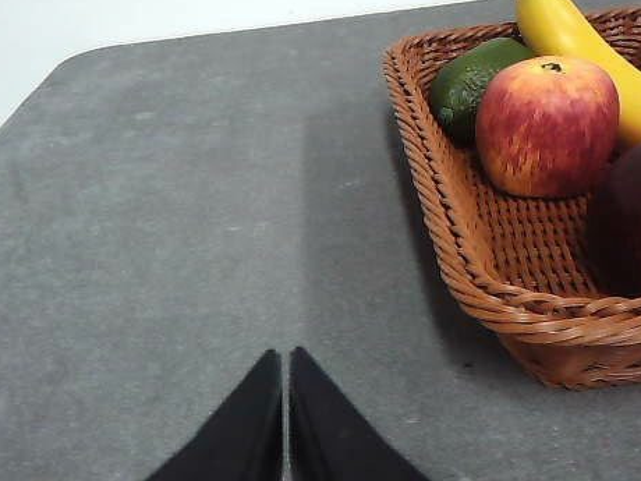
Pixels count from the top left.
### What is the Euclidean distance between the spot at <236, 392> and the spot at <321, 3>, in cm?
approx. 65.2 centimeters

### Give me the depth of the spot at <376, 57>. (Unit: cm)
approx. 59.1 centimeters

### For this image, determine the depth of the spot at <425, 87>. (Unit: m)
approx. 0.417 meters

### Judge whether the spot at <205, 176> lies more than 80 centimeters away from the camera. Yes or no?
no

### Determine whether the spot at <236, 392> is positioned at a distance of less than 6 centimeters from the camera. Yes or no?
no

